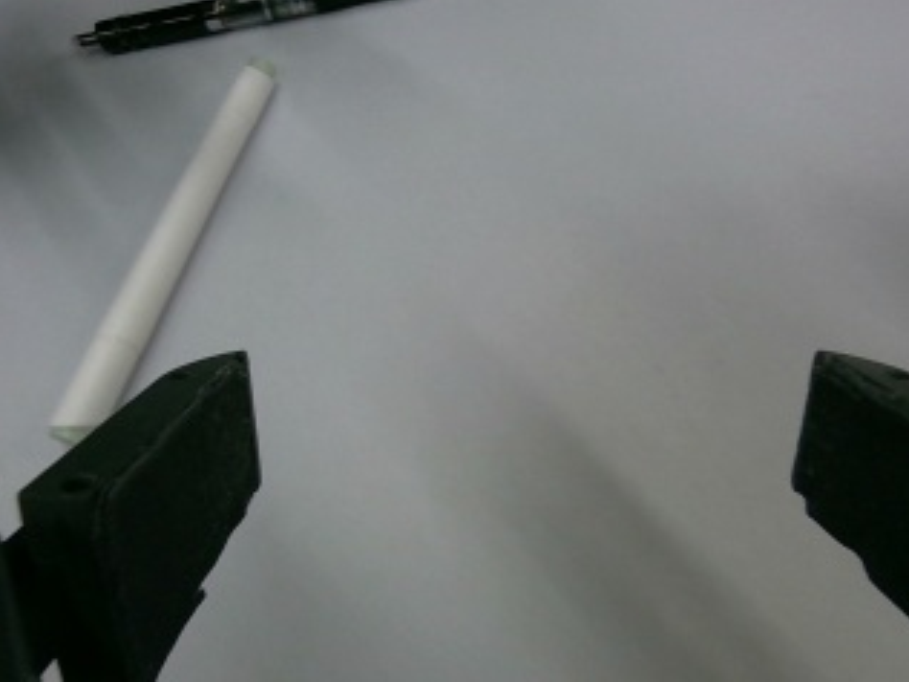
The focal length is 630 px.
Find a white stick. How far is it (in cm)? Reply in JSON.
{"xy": [168, 234], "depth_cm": 19.2}
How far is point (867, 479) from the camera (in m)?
0.080
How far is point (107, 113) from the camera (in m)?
0.234
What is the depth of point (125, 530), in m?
0.062
